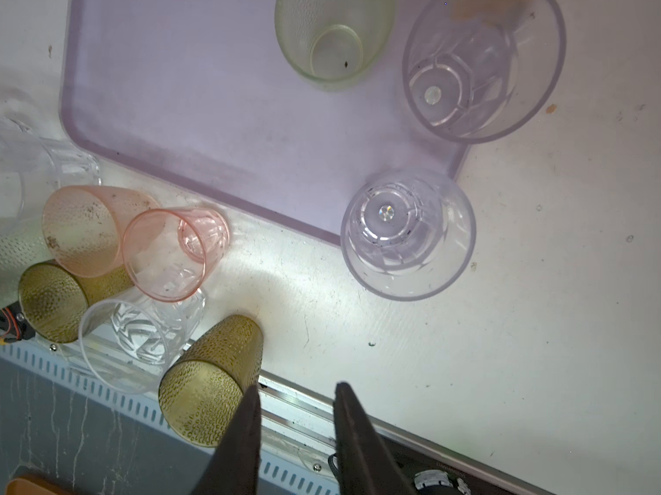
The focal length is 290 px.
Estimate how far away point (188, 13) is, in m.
0.266
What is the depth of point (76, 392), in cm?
37.8
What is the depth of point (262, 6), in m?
0.257
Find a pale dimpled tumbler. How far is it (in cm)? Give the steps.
Pixel: (88, 213)
Opposite edges: (62, 266), (114, 187)
Size in pixels = √((114 - 62)² + (266 - 187)²) = 95 px
Actual size ≈ 7.9 cm
Distance from the camera = focal length · actual size / size in pixels = 290 · 7.9 / 95 = 24.1 cm
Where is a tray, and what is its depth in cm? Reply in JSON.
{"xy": [186, 99], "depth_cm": 28.2}
